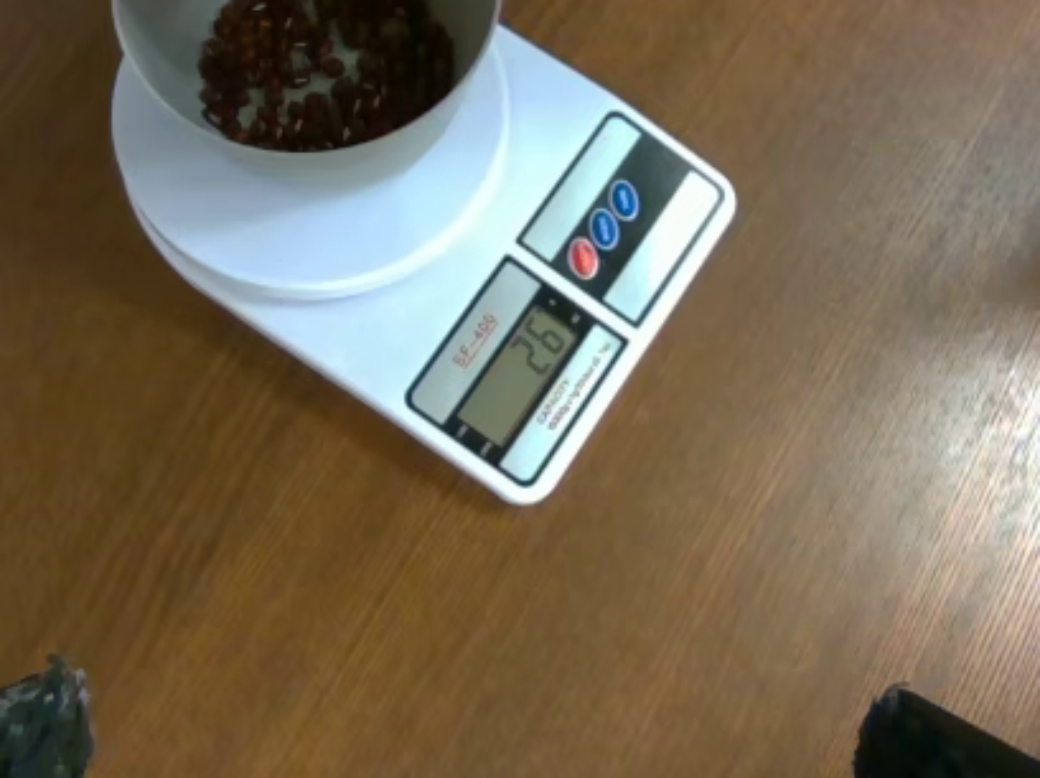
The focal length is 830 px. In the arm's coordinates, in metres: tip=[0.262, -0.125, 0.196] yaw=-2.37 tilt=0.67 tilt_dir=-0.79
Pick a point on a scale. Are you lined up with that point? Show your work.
Scale: pixel (471, 280)
Going straight down, the gripper lands at: (483, 654)
Gap right in the picture ≈ -0.006 m
Gap up in the picture ≈ 0.133 m
Picture right, in the arm's axes = (cos(yaw), sin(yaw)) = (cos(-2.37), sin(-2.37)) = (-0.717, -0.697)
Picture up, in the arm's axes = (-sin(yaw), cos(yaw)) = (0.697, -0.717)
Move = gap right × picture right + gap up × picture up = -0.006 × (-0.717, -0.697) + 0.133 × (0.697, -0.717) = (0.097, -0.091) m
Goal = tip + move = (0.262, -0.125) + (0.097, -0.091) = (0.359, -0.216) m
Distance to move = √(0.097² + (-0.091)²) = 0.133 m
Lined up (within 0.02 m)? 0.133 ≥ 0.02, so no
